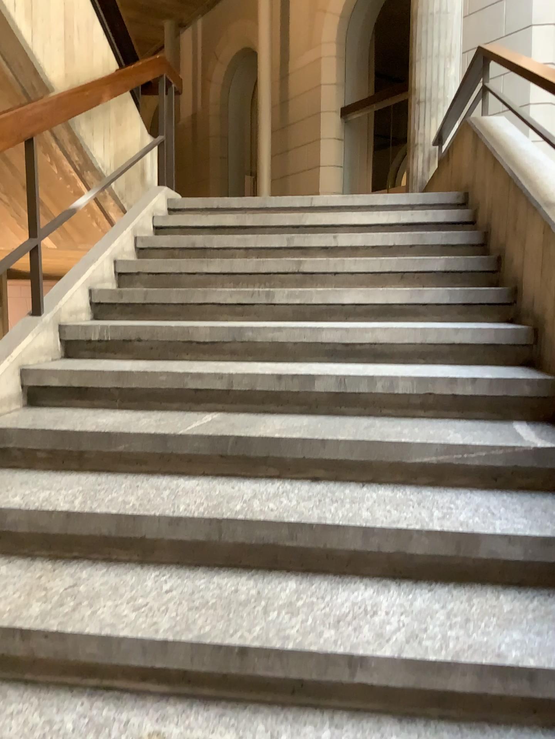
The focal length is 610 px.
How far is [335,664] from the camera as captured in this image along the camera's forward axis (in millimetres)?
1271

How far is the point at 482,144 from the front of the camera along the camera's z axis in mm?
3389

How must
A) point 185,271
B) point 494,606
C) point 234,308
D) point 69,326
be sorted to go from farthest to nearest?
point 185,271, point 234,308, point 69,326, point 494,606

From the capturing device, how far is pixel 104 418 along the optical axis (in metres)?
2.08

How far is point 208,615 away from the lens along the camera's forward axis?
4.60 feet

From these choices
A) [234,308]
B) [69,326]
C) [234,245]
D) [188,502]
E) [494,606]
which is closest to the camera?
[494,606]

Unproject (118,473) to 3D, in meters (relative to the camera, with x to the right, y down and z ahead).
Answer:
(-0.50, 0.36, 1.95)

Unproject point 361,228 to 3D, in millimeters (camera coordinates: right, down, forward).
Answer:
(507, -797, 3664)

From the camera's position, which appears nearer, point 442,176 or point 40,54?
point 40,54

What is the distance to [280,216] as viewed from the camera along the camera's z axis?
3857 millimetres

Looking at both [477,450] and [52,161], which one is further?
[52,161]

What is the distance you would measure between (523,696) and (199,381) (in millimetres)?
1465

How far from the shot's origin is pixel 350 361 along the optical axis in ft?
7.91

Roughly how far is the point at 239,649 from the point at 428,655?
389 mm

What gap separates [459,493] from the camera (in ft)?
5.83

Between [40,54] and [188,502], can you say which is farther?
[40,54]

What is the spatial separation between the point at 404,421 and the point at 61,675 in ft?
4.09

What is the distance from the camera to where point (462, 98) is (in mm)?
4328

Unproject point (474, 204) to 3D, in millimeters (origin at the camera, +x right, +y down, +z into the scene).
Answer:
(1172, -928, 3639)

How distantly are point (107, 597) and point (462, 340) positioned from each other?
162cm

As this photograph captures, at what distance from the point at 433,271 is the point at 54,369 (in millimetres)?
1893

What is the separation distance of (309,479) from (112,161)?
258 cm

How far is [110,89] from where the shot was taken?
2893 mm
